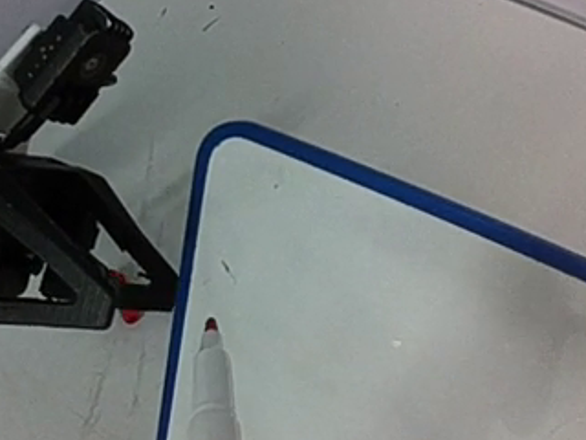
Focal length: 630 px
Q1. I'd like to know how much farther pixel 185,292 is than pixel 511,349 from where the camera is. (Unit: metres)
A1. 0.069 m.

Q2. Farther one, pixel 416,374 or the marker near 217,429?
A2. Pixel 416,374.

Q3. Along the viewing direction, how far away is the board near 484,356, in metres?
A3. 0.192 m.

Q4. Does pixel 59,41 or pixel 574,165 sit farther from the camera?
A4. Pixel 574,165.

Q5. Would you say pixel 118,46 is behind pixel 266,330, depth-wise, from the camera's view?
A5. Yes.

